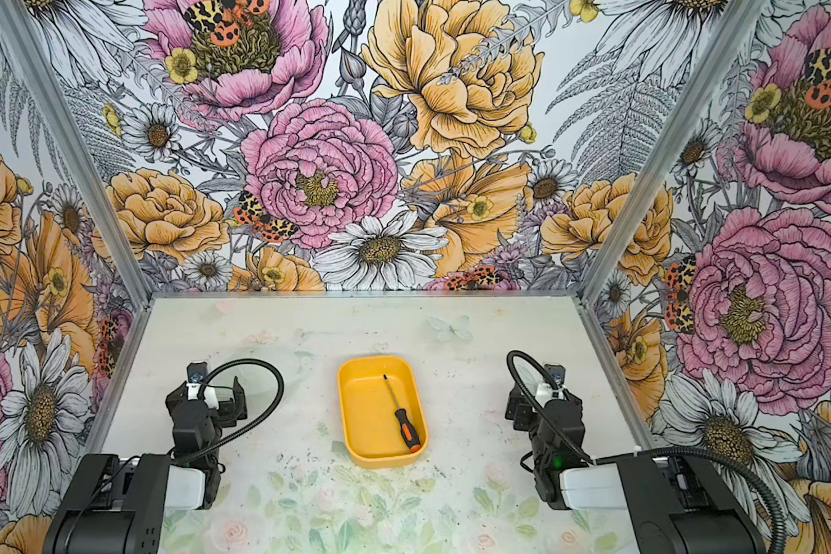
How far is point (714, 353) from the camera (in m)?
0.855
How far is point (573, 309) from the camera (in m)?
1.221
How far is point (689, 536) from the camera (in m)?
0.455
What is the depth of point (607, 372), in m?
1.112
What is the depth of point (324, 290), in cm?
128.2
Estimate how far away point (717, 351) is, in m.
0.850
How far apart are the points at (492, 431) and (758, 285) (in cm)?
51.5
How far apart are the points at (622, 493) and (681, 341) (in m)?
0.542
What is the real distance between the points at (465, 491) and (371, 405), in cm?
25.8
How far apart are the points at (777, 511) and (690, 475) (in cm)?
9.7
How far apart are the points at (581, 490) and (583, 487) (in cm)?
0.5
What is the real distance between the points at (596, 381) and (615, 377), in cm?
7.7
